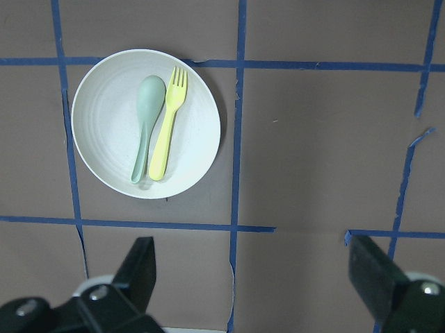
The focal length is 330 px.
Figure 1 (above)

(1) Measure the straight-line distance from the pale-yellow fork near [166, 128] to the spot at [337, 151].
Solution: 9 inches
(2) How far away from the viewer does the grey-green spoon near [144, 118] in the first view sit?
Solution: 17 inches
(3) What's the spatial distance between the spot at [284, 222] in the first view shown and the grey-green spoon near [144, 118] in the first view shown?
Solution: 10 inches
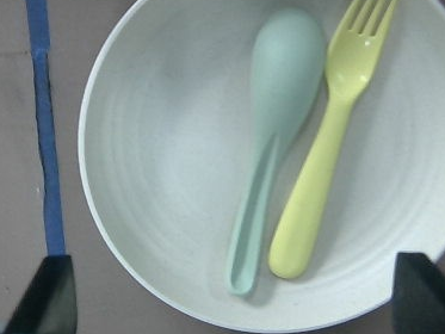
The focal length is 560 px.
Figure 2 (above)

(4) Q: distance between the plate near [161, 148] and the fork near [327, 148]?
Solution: 3 inches
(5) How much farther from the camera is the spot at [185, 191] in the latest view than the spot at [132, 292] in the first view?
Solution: 7 inches
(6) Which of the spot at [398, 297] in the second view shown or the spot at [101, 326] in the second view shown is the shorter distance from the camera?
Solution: the spot at [398, 297] in the second view shown
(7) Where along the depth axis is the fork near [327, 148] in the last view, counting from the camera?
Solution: 11 inches
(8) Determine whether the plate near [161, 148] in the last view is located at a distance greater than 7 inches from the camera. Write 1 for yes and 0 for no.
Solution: 1
